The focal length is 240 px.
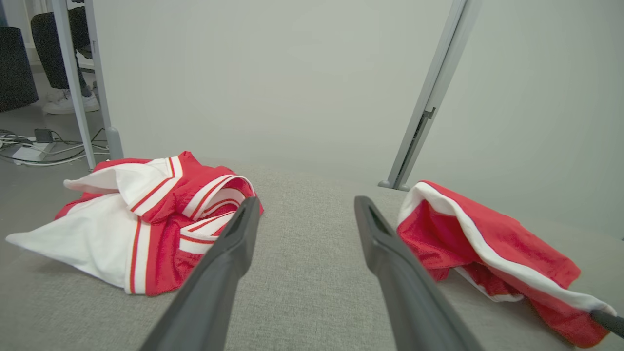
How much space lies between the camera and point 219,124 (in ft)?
2.512

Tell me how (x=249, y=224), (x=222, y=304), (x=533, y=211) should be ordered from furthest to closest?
(x=533, y=211) → (x=249, y=224) → (x=222, y=304)

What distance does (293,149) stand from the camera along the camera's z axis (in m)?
0.787

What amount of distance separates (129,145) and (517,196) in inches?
52.73

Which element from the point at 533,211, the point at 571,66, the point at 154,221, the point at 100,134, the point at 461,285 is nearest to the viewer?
the point at 154,221

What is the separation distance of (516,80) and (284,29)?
654mm

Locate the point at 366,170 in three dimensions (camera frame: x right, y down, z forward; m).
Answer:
(0.189, 0.011, 0.806)

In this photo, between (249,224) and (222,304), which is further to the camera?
(249,224)

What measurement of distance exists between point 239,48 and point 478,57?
0.651 meters

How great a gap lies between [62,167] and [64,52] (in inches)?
17.74

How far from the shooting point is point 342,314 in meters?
0.209

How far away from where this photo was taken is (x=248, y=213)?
0.306ft

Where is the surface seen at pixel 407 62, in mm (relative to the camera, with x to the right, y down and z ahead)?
(267, -287, 656)

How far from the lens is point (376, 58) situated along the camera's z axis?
656mm

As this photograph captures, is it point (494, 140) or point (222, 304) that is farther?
point (494, 140)

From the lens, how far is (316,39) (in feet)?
2.114

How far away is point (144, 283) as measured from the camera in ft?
0.633

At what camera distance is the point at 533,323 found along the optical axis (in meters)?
0.228

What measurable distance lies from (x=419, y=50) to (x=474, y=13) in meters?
0.155

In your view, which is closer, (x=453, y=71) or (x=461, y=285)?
(x=461, y=285)

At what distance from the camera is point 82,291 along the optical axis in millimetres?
191

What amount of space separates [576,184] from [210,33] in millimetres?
1250

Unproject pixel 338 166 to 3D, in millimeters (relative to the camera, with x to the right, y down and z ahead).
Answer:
(95, -4, 803)
